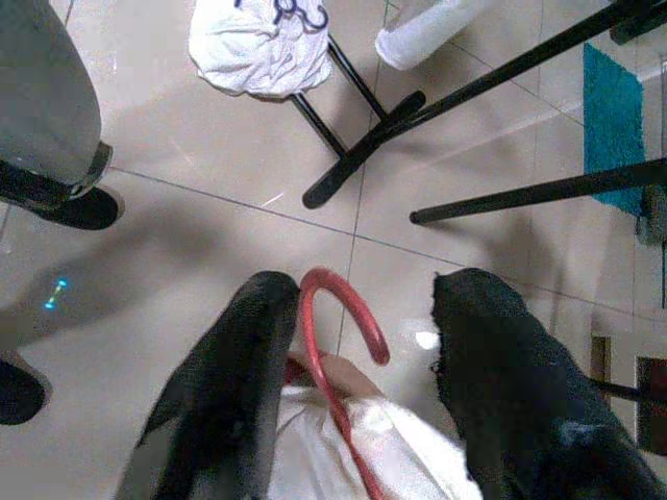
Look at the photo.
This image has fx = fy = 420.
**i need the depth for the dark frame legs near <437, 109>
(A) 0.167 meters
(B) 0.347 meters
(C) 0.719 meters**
(C) 0.719 meters

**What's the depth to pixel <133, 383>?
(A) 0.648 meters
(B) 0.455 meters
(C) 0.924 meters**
(A) 0.648 meters

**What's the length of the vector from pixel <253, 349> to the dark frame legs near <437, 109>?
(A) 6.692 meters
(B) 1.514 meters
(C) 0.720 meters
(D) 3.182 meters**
(C) 0.720 meters

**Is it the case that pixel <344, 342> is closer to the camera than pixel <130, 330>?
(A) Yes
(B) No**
(B) No

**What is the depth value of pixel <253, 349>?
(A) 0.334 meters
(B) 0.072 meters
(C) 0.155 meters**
(B) 0.072 meters

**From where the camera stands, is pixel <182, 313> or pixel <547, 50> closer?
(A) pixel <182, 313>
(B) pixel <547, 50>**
(B) pixel <547, 50>

